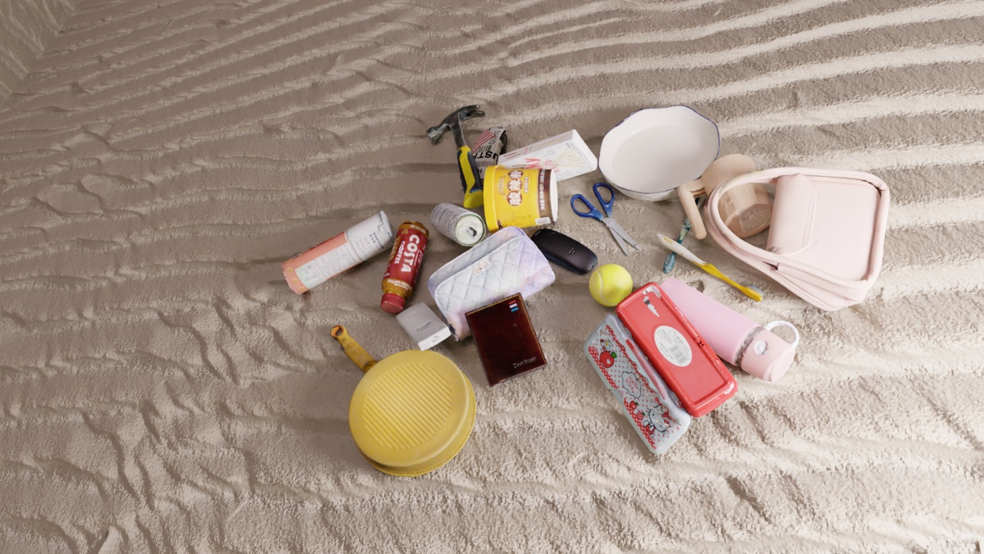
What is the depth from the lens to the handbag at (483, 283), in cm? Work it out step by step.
Edge pixels: (439, 311), (538, 248)
Physical size parallel to the image plane ≈ 19.3 cm
Size in pixels = √((538 - 439)² + (311 - 248)²) = 117 px
Focal length ≈ 710 px
Depth = focal length × physical size / size in pixels = 710 × 19.3 / 117 = 117.1 cm
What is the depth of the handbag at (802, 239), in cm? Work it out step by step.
Edge pixels: (706, 229), (886, 229)
Physical size parallel to the image plane ≈ 25.0 cm
Size in pixels = 886 - 706 = 180 px
Depth = focal length × physical size / size in pixels = 710 × 25.0 / 180 = 98.6 cm
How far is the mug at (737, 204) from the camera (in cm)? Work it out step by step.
Edge pixels: (686, 217), (764, 187)
Physical size parallel to the image plane ≈ 13.0 cm
Size in pixels = √((764 - 686)² + (217 - 187)²) = 84 px
Depth = focal length × physical size / size in pixels = 710 × 13.0 / 84 = 109.9 cm
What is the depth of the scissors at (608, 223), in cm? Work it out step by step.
Edge pixels: (593, 185), (629, 254)
Physical size parallel to the image plane ≈ 13.2 cm
Size in pixels = √((629 - 593)² + (254 - 185)²) = 78 px
Depth = focal length × physical size / size in pixels = 710 × 13.2 / 78 = 120.2 cm
